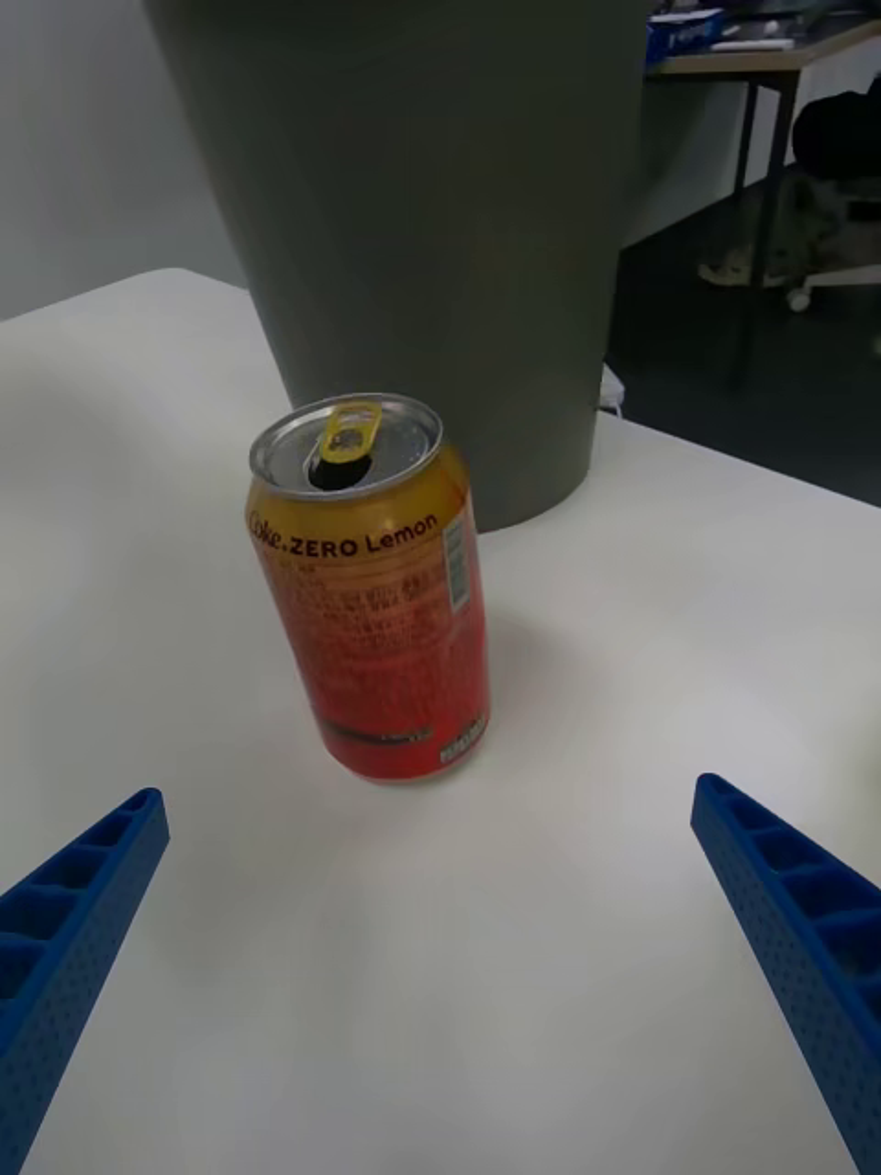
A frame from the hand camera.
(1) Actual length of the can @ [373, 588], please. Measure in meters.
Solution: 0.129 meters
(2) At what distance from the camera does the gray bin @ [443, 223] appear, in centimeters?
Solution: 26.5 centimeters
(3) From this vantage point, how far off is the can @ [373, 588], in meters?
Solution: 0.195 meters
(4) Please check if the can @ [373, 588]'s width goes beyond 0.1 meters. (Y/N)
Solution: N
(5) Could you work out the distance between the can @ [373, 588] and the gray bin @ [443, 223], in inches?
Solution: 6.1 inches
